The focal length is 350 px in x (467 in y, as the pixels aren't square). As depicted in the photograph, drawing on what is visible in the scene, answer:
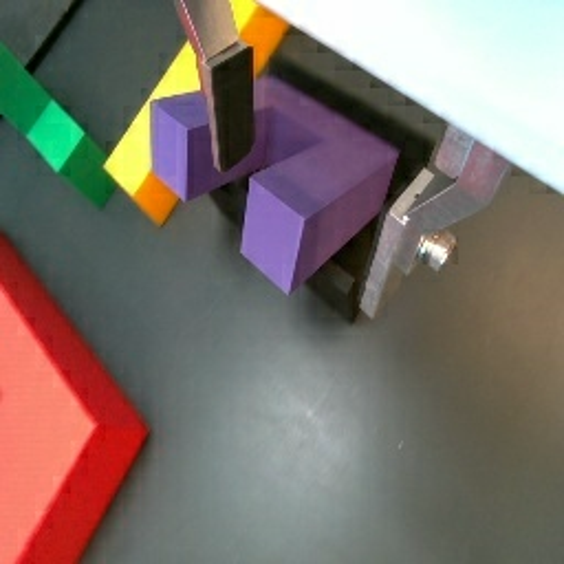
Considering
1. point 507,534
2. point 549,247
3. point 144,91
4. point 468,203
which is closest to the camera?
point 468,203

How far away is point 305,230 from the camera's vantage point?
0.140 meters

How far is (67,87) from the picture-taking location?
0.347 m

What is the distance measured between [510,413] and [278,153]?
170 mm

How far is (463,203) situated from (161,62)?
307 mm

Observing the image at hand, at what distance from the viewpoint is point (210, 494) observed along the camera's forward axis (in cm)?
21.1

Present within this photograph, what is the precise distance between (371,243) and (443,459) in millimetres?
101

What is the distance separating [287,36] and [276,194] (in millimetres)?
195

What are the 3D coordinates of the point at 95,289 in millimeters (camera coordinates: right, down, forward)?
(-143, 3, 273)

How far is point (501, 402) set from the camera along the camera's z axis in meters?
0.185

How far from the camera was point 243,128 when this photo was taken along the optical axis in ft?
0.572

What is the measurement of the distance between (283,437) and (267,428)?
0.034 ft

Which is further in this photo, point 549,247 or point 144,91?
point 144,91

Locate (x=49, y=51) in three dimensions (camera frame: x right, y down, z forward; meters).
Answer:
(-0.244, -0.189, 0.370)

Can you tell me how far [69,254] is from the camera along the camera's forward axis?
0.948ft

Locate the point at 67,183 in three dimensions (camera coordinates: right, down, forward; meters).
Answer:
(-0.190, -0.069, 0.311)

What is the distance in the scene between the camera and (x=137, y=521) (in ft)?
0.715

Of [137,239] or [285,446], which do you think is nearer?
[285,446]

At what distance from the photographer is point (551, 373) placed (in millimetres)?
183

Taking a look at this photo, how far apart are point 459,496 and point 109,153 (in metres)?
0.326

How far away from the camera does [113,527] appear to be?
221mm

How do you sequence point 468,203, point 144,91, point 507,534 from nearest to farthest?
point 468,203, point 507,534, point 144,91

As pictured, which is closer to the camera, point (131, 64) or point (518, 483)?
point (518, 483)
